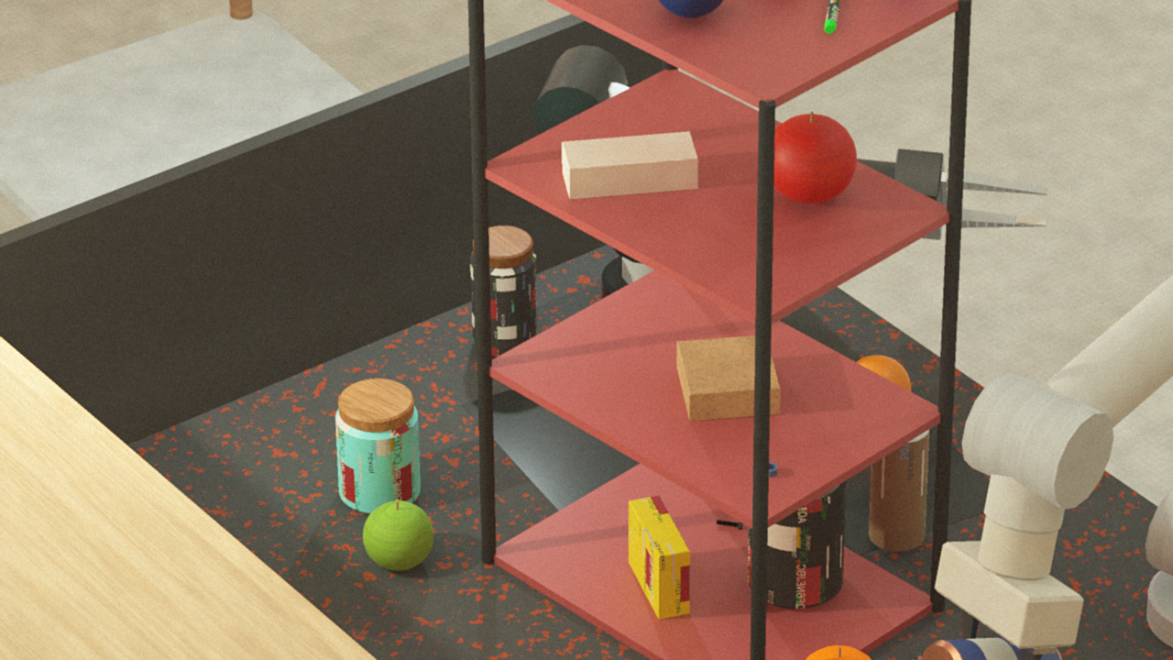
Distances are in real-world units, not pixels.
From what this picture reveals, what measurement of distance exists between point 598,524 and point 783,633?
240 mm

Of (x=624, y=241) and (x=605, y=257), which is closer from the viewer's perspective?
(x=624, y=241)

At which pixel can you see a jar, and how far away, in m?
(377, 445), 4.402 m

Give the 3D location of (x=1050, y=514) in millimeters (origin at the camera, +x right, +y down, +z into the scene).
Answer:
(392, 156, 3925)

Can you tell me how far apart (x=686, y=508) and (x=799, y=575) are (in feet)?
0.650

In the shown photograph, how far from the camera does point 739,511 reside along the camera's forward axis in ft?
13.375

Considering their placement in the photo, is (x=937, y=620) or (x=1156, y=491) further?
(x=1156, y=491)

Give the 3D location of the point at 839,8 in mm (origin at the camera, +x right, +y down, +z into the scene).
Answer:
(215, -272, 3946)

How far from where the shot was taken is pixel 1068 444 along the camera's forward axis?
12.718 feet

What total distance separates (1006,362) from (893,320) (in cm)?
16.6

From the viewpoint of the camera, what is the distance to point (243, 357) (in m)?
4.724

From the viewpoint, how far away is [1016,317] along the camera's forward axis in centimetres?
587.4

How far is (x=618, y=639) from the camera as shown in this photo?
4291mm

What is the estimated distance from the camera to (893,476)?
434.4cm

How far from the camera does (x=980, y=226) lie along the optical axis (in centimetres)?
464.1

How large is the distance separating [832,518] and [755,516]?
0.226 metres

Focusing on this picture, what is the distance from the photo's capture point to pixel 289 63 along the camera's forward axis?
550.7cm

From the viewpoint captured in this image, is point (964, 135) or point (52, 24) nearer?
point (964, 135)
